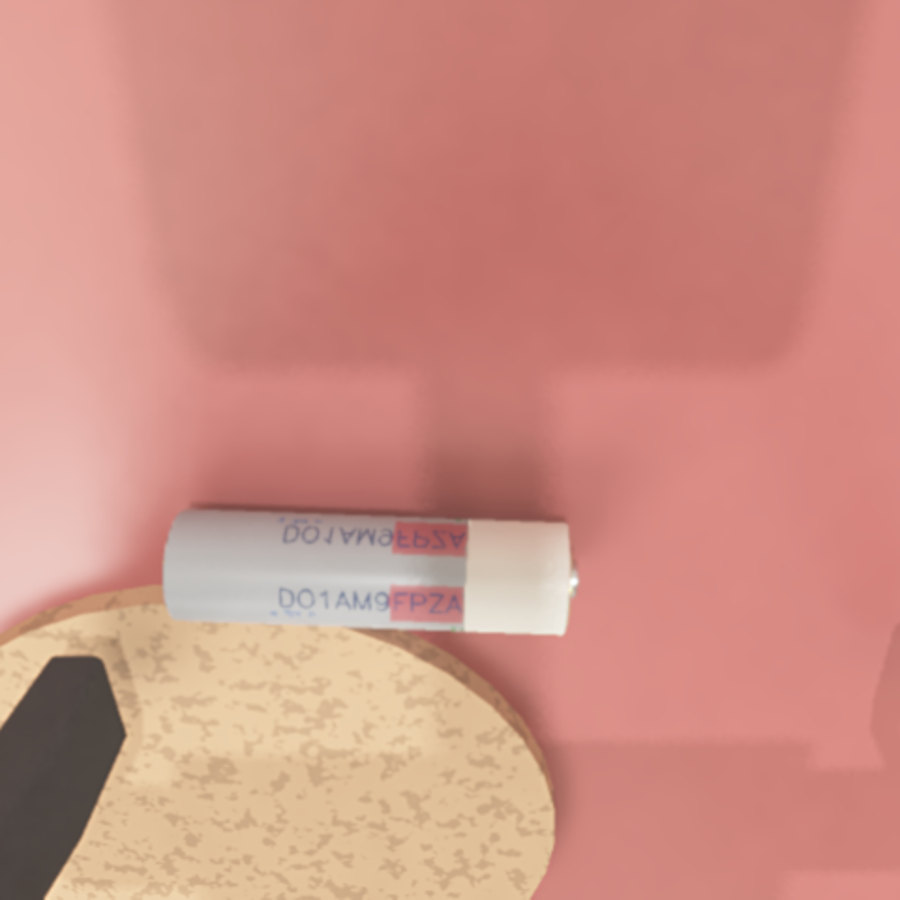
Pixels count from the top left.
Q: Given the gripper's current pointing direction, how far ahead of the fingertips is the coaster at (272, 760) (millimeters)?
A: 7 mm.
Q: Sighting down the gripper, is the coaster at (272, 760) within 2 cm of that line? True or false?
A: false
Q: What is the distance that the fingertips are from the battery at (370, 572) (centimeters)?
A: 3.0 cm.
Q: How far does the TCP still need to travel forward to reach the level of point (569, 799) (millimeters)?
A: Estimated 12 mm.
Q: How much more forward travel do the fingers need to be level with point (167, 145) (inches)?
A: Approx. 0.3 in.
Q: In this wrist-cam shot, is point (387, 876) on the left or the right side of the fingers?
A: That's left.
